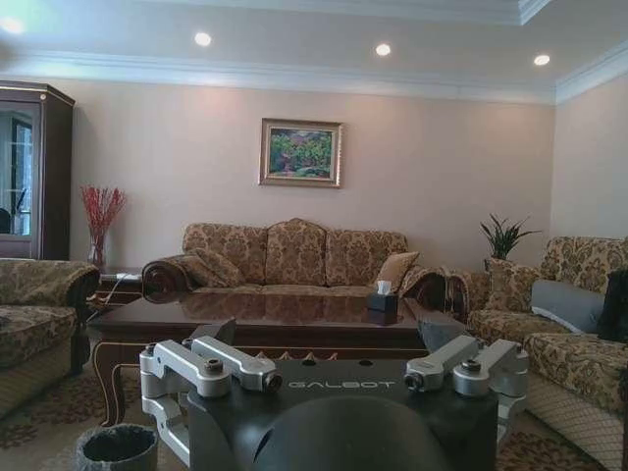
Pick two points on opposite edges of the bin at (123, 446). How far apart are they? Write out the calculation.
True size ≈ 21.7 cm
Endpoints: (77, 446), (157, 446)
Apparent size = 157 − 77 = 80 px
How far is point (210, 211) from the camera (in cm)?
370.2
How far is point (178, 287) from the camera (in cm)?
280.2
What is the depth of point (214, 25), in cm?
305.3
